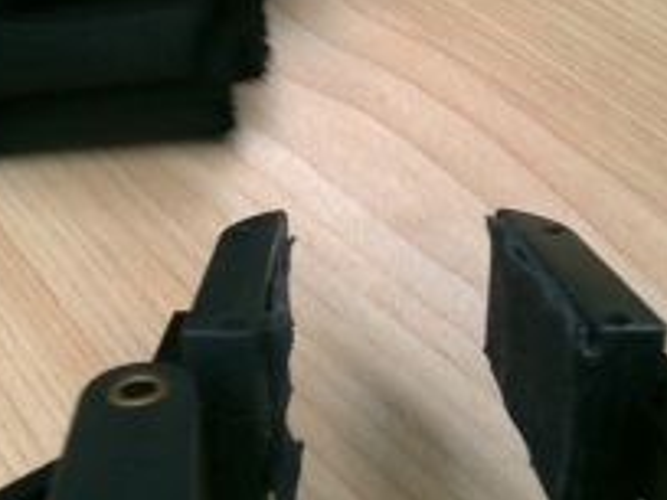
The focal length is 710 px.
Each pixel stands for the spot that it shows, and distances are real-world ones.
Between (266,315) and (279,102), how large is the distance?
0.316ft

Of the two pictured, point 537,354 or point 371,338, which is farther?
point 371,338

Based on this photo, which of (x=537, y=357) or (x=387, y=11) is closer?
(x=537, y=357)

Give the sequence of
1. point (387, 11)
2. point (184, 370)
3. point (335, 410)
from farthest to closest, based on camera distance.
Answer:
point (387, 11) → point (335, 410) → point (184, 370)

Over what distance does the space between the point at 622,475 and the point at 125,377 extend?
0.052m

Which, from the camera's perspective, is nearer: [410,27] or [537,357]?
[537,357]

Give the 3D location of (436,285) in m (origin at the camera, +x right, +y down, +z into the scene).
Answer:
(0.021, 0.007, 0.143)

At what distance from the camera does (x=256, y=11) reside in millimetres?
157

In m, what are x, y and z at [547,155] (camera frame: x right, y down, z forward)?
(0.047, -0.021, 0.157)

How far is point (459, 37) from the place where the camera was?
171mm

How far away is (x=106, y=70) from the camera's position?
14.1cm

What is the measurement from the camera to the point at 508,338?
0.306 feet

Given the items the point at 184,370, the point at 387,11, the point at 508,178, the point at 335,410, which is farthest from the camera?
the point at 387,11

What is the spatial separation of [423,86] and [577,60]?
0.039 metres

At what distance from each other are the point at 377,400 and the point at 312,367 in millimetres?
14

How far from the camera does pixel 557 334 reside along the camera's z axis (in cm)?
7.7

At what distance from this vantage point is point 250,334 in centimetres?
7.0

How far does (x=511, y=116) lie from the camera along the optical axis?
0.530 feet

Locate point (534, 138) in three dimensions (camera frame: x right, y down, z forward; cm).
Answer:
(4.5, -2.5, 15.9)

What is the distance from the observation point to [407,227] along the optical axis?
148mm

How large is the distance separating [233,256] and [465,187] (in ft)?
0.260

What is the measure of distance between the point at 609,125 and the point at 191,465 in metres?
0.135

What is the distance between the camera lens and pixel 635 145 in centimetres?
15.8
